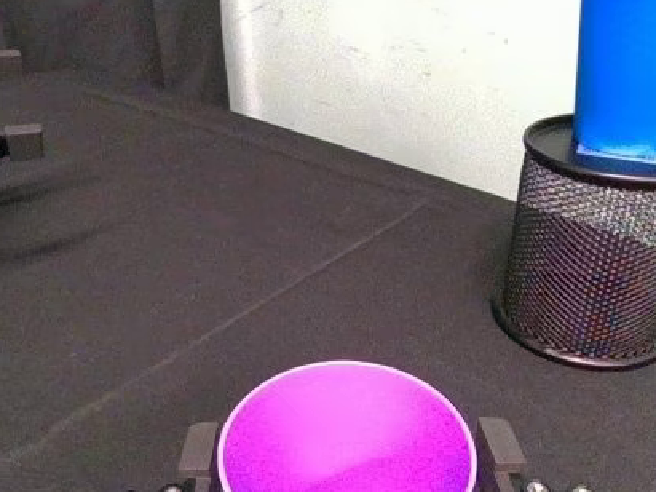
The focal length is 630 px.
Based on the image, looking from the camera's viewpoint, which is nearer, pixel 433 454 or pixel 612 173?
pixel 433 454

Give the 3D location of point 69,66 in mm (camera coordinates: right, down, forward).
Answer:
(-346, -241, 822)

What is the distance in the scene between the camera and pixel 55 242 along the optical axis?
416 millimetres

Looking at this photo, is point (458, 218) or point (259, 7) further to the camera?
point (259, 7)

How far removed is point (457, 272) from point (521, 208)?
8.2 centimetres

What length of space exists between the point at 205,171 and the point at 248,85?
0.599 m

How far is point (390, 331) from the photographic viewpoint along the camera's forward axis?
1.089ft

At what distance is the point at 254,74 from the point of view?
1.050 metres

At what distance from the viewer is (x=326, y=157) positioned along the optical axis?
54.1cm

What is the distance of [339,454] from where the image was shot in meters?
0.173

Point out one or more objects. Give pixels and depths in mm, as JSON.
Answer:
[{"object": "purple cup", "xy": [350, 486], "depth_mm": 175}]

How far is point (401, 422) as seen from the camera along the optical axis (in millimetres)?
165

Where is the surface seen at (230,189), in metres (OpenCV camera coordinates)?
(-0.076, -0.044, 0.487)

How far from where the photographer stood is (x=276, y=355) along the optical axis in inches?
12.40

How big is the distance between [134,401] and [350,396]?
0.154m

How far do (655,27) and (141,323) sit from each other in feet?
0.914

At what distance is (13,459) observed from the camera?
257 mm
